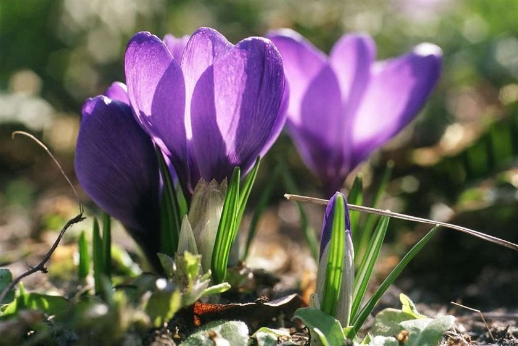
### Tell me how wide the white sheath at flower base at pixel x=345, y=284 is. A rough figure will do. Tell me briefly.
Around 1 cm across.

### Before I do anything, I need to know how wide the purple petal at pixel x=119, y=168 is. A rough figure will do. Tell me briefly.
It measures about 2 cm.

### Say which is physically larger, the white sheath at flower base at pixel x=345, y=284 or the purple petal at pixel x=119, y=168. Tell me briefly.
In real life, the purple petal.

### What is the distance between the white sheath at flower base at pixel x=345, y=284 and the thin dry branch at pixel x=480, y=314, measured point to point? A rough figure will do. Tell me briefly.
Around 4 cm, point to point.

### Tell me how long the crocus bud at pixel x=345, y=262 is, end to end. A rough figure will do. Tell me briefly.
Estimated 3 cm.

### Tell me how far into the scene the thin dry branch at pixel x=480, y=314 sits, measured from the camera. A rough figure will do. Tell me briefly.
It's 24 cm away.

